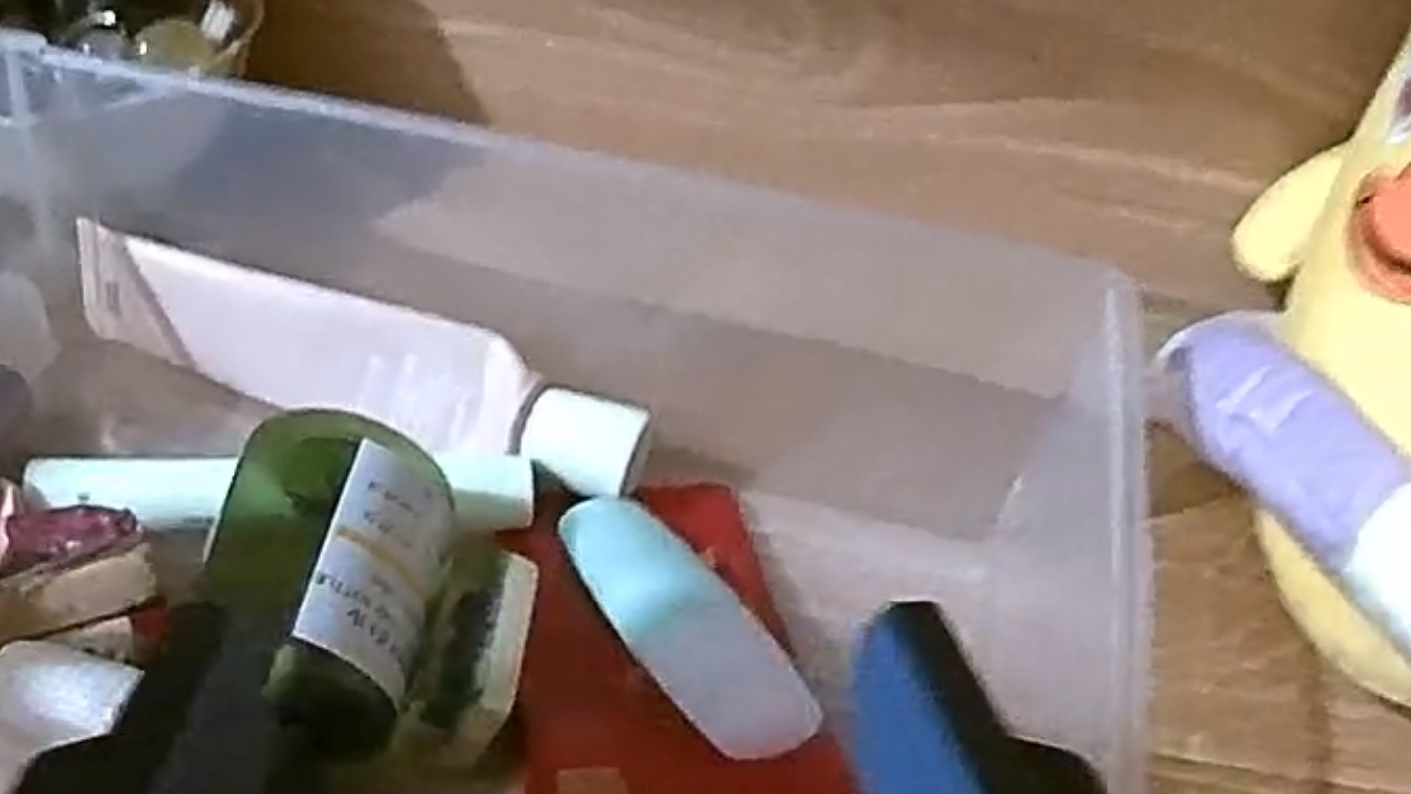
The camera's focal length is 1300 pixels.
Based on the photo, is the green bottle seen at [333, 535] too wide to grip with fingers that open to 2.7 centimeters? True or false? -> true
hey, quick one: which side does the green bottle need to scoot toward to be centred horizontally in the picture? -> right
